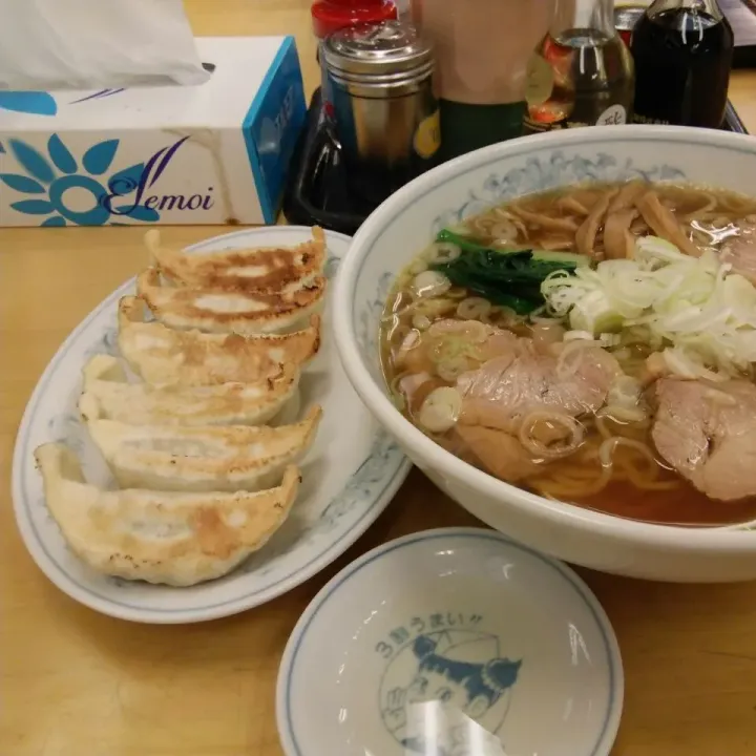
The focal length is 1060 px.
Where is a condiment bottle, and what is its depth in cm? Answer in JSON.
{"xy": [382, 105], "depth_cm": 50.4}
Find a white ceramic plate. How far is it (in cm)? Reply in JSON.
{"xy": [314, 519], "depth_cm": 39.1}
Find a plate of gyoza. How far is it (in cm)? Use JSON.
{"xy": [201, 434], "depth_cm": 39.5}
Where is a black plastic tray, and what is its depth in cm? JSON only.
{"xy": [334, 181], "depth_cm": 56.2}
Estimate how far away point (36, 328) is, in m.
0.485
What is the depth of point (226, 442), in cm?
39.3
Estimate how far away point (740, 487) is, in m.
0.352
